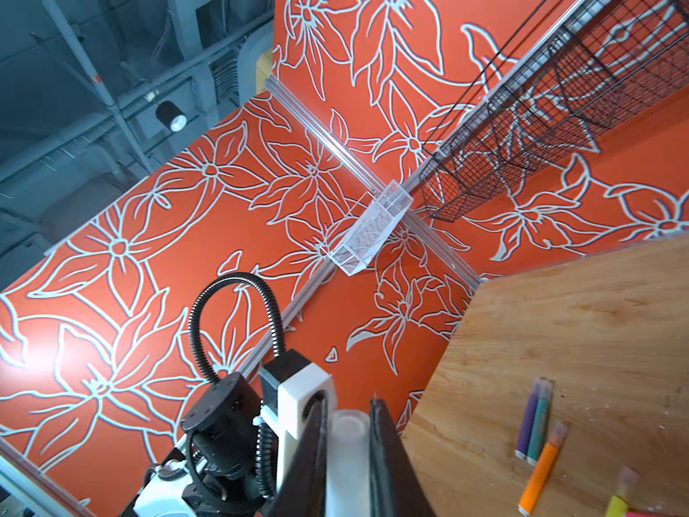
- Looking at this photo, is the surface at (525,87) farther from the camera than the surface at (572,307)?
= No
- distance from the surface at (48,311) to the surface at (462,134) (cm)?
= 100.0
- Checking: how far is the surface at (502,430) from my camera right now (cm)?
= 53.4
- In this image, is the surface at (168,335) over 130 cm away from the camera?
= No
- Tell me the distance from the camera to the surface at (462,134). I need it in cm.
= 63.0
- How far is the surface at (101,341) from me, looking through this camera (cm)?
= 68.2
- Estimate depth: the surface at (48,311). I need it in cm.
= 66.7
